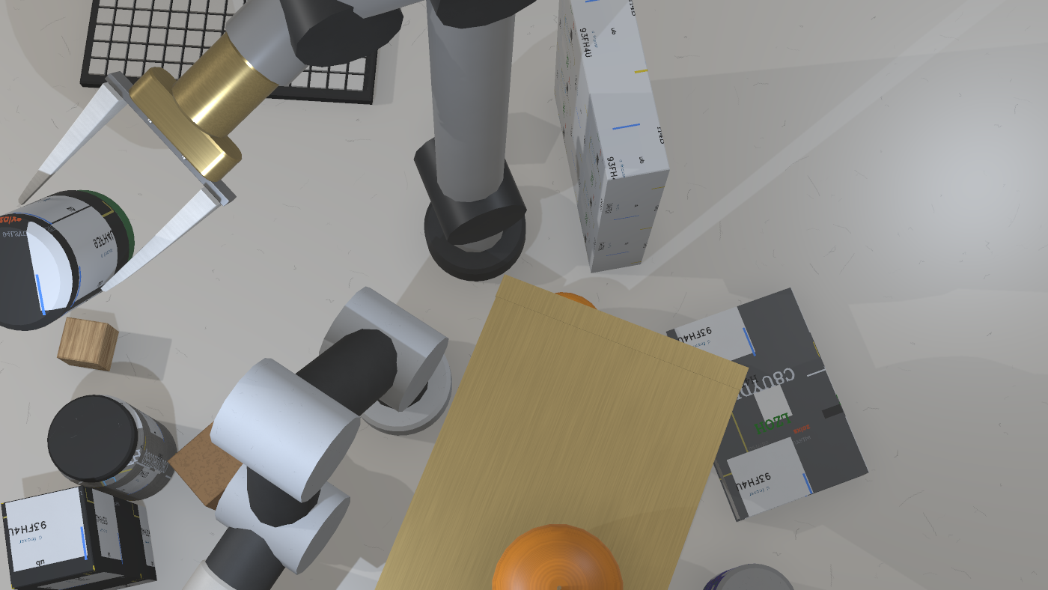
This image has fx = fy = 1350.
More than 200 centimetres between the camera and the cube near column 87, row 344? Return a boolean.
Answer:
False
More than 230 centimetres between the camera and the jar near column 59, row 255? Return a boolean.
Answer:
False
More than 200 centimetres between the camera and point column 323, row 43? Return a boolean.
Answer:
False
